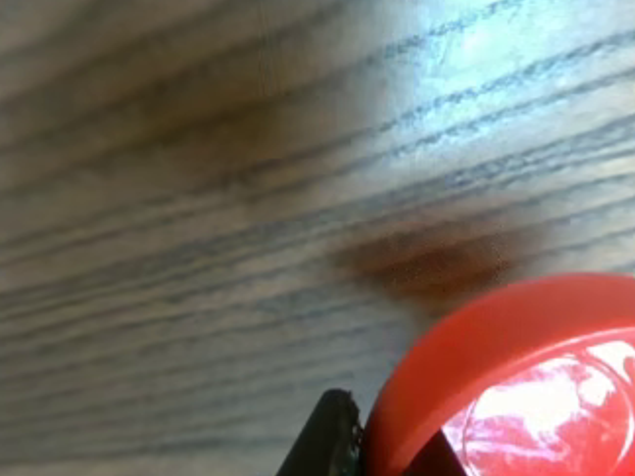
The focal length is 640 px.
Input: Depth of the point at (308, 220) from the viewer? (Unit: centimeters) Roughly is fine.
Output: 13 cm
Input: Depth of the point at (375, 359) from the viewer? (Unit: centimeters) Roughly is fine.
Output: 14 cm
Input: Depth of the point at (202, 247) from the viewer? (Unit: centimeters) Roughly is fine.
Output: 14 cm
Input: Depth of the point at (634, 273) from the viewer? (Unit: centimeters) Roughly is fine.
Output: 13 cm
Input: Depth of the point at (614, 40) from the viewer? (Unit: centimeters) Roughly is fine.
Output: 12 cm
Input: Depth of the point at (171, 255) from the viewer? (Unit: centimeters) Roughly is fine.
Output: 14 cm
